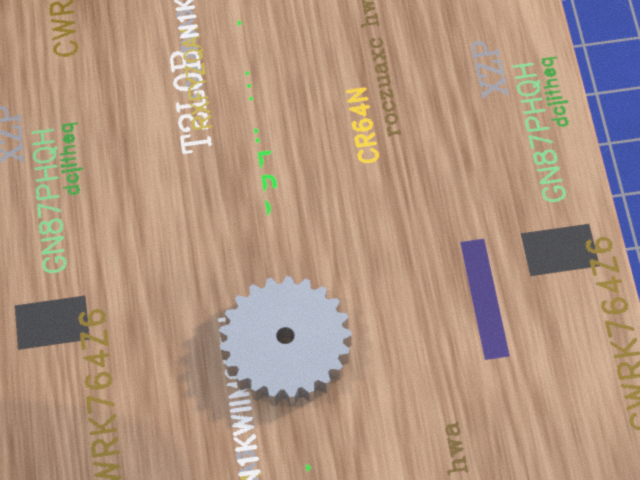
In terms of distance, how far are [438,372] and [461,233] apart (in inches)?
2.51

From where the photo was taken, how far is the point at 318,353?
691mm

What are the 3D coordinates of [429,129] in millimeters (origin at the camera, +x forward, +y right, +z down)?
(749, 47, -48)

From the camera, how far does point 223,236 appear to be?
0.73 metres

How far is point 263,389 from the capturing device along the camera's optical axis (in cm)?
68.8

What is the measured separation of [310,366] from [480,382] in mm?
69

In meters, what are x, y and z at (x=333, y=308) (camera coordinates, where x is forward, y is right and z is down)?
(0.700, 0.005, 0.028)

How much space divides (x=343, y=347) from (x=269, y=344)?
30 mm

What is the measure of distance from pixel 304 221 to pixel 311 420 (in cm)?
8.9

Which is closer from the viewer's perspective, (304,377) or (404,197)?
(304,377)

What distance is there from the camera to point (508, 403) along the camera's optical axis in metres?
0.69

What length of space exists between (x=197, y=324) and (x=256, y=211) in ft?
0.19

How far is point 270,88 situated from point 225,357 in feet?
0.43

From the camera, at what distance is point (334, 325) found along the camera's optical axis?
0.70 meters

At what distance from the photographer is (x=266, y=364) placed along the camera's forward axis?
2.261 feet

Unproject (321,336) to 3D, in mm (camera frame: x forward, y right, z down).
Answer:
(694, 1, 39)

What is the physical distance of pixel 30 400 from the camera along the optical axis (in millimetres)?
695

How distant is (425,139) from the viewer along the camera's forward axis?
747 millimetres

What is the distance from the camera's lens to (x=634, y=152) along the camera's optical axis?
173.5 centimetres
